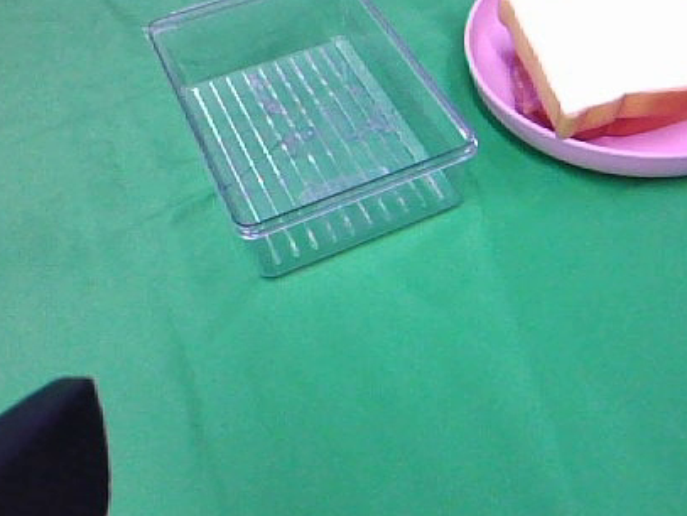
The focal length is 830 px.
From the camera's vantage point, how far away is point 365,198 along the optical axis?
0.42 meters

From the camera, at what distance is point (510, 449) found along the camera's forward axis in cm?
37.5

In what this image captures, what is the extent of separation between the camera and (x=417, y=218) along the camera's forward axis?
45.7 cm

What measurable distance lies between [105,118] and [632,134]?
1.065 feet

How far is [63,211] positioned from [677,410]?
0.35 meters

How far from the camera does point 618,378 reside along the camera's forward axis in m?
0.39

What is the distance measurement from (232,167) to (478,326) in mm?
181

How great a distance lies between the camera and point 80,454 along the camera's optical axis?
115mm

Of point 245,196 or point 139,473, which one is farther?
point 245,196

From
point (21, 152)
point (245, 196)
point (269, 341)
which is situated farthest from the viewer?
point (21, 152)

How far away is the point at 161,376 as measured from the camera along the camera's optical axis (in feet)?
1.37

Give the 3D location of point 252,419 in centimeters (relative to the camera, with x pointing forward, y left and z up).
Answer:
(39.8, 4.2, -7.5)

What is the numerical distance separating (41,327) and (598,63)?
0.33 m

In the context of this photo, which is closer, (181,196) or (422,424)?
(422,424)

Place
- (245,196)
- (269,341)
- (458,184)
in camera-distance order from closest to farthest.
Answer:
(269,341) < (458,184) < (245,196)

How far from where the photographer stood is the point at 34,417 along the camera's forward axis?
10.6cm

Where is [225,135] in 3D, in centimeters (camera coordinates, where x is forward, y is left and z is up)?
(51.7, 7.3, 7.6)

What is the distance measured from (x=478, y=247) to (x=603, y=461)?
0.13 meters

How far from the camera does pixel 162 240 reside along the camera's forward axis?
0.47m

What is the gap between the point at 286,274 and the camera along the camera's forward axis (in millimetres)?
447

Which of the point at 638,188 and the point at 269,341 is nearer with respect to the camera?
the point at 269,341

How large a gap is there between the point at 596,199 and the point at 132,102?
0.30m

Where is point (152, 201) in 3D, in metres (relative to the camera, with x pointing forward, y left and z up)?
(0.488, 0.109, 0.033)
